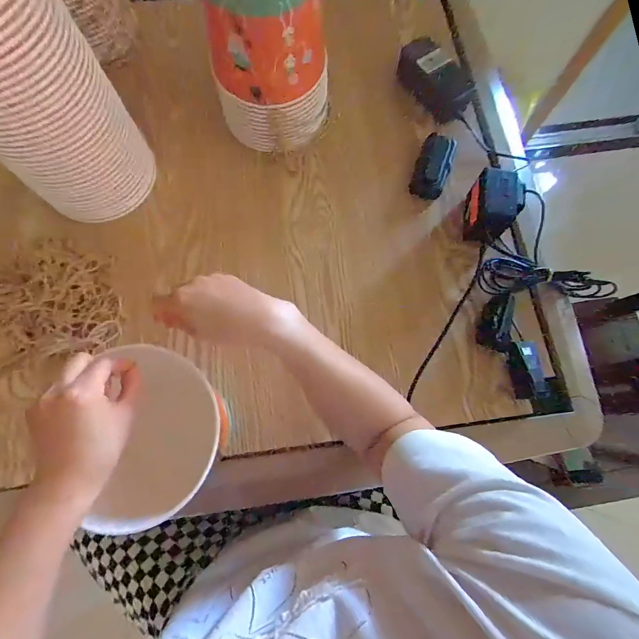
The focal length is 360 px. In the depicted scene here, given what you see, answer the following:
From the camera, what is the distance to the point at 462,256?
50.7 centimetres

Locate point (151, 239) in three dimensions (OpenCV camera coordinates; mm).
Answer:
(-242, -115, 521)

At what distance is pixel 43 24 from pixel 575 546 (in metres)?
0.632

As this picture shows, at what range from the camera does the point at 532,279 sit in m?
0.503

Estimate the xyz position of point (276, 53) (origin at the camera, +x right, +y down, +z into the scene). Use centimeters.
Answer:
(-5.2, -31.8, 43.2)

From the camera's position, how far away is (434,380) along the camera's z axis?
497 millimetres

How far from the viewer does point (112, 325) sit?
1.575 feet

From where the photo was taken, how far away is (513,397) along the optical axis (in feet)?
1.548

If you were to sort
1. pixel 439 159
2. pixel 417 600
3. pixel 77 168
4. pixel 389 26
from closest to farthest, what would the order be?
pixel 417 600 → pixel 77 168 → pixel 439 159 → pixel 389 26

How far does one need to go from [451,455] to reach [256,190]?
1.471 ft

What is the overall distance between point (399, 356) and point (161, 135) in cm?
51.1

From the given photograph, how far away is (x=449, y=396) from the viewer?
0.482 meters

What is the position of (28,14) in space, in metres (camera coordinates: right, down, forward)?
(-0.290, -0.303, 0.359)

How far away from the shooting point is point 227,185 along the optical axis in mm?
557

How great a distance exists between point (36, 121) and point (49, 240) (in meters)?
0.163

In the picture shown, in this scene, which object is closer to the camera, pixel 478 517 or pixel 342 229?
pixel 478 517

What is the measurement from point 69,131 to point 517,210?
571 millimetres

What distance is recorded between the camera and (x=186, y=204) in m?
0.547

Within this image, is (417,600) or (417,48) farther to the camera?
(417,48)

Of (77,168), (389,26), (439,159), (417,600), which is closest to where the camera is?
(417,600)

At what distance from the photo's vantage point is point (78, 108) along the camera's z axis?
434 mm

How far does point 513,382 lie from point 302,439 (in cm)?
28.2
